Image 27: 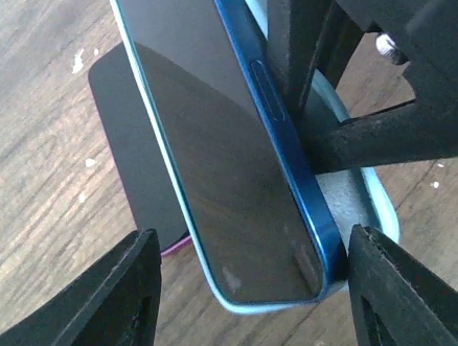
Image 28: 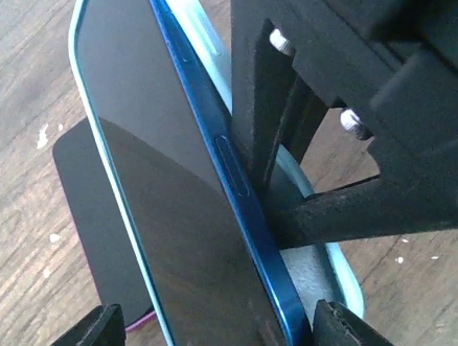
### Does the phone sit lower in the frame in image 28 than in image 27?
yes

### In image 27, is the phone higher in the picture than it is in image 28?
yes

